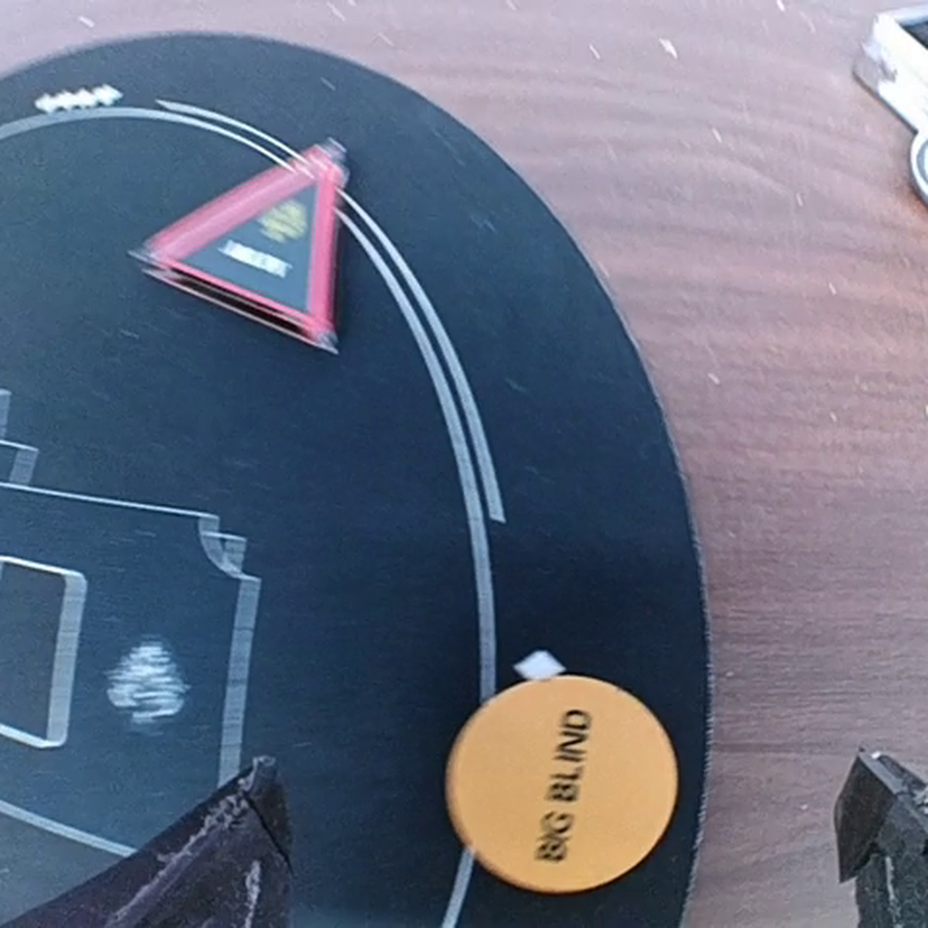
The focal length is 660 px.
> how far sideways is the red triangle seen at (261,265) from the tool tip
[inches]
For the red triangle seen at (261,265): 3.3 in to the left.
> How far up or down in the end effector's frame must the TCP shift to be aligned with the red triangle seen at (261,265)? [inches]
The up/down move of the end effector in its own frame that lines it up with the red triangle seen at (261,265) is 2.8 in up.
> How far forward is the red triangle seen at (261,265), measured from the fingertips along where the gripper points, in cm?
10.6 cm from the fingertips.
